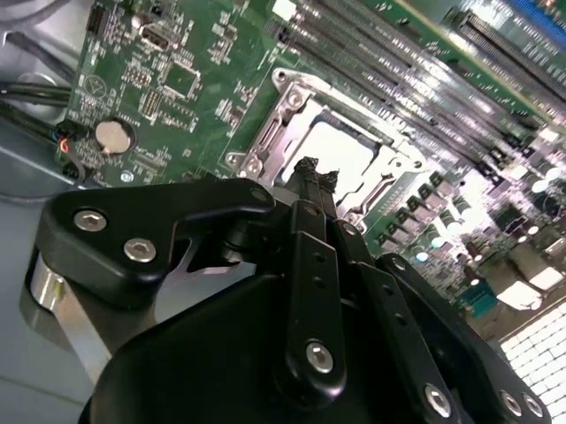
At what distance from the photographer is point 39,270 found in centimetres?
7.4

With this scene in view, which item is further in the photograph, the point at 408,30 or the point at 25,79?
the point at 25,79

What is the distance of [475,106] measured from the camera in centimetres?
18.5

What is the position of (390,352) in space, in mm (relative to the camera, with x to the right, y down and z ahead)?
(23, 29, 72)

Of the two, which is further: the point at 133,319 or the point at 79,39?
the point at 79,39

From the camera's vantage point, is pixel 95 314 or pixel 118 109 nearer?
pixel 95 314

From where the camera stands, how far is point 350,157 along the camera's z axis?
19.8cm

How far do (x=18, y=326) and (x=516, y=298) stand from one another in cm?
26.9

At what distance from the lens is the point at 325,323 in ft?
0.23

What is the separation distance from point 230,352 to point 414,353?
0.127ft

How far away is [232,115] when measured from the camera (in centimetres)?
19.7

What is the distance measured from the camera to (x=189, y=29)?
0.573 feet

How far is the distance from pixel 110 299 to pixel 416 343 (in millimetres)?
65

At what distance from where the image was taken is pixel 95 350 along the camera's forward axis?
0.07 meters

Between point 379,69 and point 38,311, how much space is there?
17.2cm

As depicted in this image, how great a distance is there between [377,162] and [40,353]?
18.5 cm

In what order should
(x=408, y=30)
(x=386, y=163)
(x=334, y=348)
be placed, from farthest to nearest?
(x=386, y=163) → (x=408, y=30) → (x=334, y=348)

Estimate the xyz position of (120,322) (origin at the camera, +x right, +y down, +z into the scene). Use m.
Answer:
(-0.031, 0.022, 0.068)

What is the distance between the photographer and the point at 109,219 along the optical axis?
7.5 cm

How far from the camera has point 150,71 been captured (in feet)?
0.61

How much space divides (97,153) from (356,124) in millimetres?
156

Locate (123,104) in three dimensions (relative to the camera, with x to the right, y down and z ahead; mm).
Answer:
(-89, -60, 197)

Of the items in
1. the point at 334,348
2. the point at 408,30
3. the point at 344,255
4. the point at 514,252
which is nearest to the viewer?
the point at 334,348
